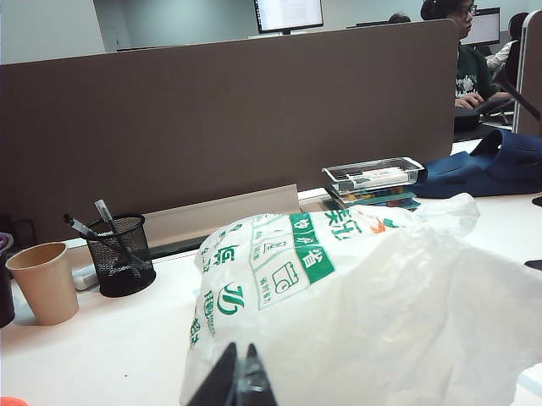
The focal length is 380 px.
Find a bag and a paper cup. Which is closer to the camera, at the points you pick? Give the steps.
Bag: pixel (364, 304), depth ≈ 27.3 cm
Paper cup: pixel (40, 268), depth ≈ 48.2 cm
Compare the depths: 27.3 < 48.2
Closer to the camera: bag
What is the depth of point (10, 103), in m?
0.638
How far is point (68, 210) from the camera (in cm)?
72.0
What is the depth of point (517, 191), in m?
0.759
